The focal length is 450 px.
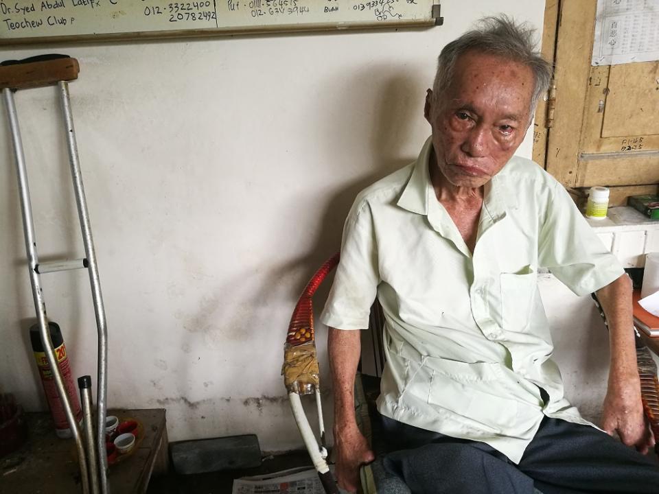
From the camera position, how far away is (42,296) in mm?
1349

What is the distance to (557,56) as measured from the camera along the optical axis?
1265 mm

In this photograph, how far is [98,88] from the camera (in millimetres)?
1285

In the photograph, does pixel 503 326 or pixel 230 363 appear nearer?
pixel 503 326

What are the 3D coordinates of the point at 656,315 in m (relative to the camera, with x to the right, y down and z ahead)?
(0.91, 0.19, 1.25)

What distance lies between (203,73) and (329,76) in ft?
1.15

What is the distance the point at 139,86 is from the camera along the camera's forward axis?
1.28 m

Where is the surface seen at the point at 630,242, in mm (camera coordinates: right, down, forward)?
(925, -14, 1383)

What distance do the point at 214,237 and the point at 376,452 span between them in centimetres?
79

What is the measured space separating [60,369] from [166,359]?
338mm

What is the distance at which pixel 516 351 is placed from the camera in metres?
1.16

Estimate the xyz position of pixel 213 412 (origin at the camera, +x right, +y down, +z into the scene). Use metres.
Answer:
(-0.44, 0.63, 1.71)

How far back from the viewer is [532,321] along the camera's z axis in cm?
123

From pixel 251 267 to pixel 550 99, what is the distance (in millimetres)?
1037

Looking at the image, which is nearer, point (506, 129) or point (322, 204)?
point (506, 129)

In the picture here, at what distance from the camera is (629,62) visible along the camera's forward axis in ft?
4.17

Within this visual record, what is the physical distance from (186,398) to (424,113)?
1.31 metres

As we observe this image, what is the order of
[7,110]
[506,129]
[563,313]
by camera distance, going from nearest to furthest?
[506,129] → [7,110] → [563,313]

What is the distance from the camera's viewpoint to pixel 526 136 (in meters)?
1.31

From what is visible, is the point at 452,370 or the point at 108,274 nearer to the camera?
the point at 452,370

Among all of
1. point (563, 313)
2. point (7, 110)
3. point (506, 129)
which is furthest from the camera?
point (563, 313)

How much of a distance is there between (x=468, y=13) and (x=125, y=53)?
94cm

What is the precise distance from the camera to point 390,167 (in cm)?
136
